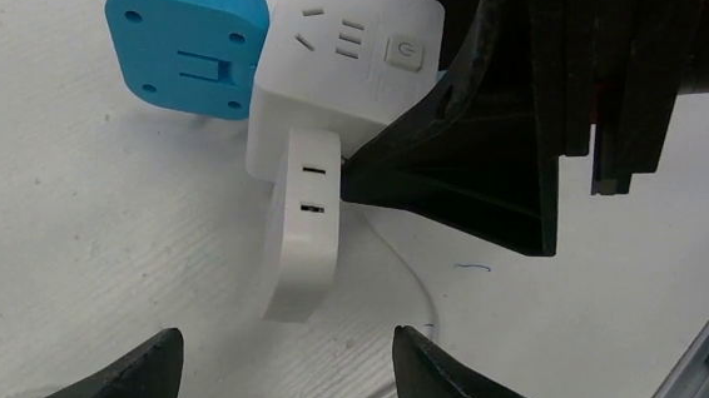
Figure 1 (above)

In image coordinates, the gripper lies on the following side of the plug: right.
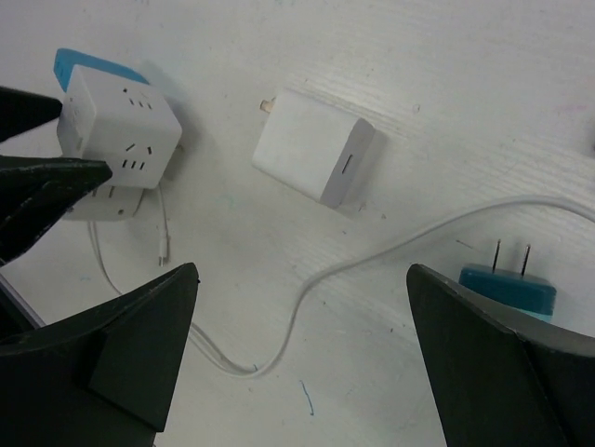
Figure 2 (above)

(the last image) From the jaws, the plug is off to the right as seen in the photo.
